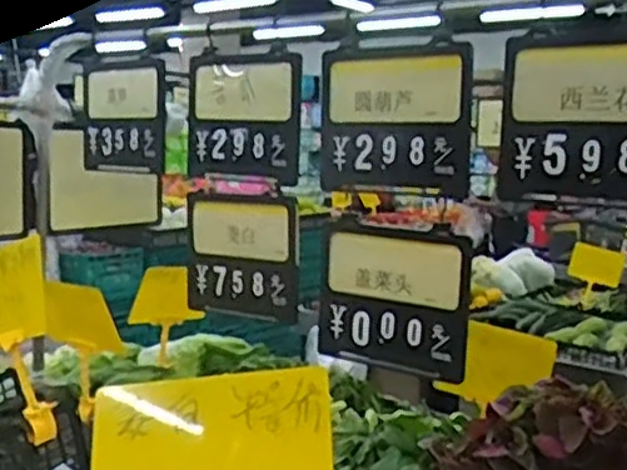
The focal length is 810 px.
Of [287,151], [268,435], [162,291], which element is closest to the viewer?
[268,435]

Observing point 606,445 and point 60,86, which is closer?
point 606,445

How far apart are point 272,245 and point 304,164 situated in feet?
0.471

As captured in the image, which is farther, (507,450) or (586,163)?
(507,450)

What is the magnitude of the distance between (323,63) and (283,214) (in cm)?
23.8

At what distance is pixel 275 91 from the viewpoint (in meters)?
1.268

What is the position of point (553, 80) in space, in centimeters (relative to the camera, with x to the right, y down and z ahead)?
(29.2, -18.8, 97.1)

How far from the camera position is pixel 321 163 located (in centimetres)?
119.5

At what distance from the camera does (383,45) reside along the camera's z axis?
1.133 metres

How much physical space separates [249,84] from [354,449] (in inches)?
23.41

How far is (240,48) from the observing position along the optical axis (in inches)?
51.72

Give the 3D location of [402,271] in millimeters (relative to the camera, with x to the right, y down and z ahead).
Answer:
(122, 51, 1109)

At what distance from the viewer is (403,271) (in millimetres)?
1107

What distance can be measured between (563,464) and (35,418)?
0.791m

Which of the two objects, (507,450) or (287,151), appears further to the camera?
(287,151)

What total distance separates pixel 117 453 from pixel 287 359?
1571mm

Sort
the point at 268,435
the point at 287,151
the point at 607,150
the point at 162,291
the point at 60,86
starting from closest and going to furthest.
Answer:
the point at 268,435
the point at 607,150
the point at 287,151
the point at 60,86
the point at 162,291

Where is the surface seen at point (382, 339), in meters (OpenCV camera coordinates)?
(0.096, 0.145, 1.122)

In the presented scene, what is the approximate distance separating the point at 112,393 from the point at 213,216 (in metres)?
0.662

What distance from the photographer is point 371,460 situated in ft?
3.866

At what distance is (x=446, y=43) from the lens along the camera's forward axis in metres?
1.074

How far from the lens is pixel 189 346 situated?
234.2 cm

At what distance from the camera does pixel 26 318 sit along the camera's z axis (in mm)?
1247
